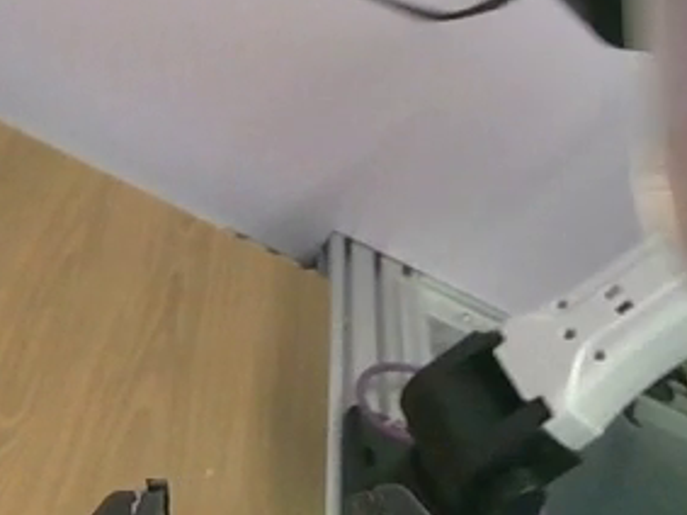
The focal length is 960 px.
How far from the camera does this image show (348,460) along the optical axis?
2.040ft

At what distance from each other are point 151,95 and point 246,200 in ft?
0.400

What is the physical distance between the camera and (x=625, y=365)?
19.24 inches

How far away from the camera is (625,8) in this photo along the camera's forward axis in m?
0.276

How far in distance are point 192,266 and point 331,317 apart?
0.118 metres

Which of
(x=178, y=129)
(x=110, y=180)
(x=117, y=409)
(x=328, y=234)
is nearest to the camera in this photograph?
(x=117, y=409)

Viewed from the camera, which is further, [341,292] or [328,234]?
[328,234]

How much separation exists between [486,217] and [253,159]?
0.670 feet

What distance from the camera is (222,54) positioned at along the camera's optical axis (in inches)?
28.75

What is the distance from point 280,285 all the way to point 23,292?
0.218m

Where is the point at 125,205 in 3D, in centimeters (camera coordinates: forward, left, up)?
(70.1, 16.4, 3.9)

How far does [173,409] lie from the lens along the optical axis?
577 millimetres

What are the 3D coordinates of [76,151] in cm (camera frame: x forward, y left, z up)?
(77.8, 22.4, 8.8)

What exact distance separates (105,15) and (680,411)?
622mm

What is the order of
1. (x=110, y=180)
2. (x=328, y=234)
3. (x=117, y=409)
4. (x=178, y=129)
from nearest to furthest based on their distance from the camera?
1. (x=117, y=409)
2. (x=110, y=180)
3. (x=178, y=129)
4. (x=328, y=234)

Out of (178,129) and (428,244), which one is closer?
(178,129)

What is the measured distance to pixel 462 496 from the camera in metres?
0.498

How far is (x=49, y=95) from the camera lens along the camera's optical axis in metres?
0.745

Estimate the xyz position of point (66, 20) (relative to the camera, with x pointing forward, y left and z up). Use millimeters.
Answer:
(710, 214, 183)

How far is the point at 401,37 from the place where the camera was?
72.6 cm

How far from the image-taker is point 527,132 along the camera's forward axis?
2.544 feet

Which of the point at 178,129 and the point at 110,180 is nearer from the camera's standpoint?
the point at 110,180

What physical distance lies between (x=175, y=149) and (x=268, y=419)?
26.6 centimetres
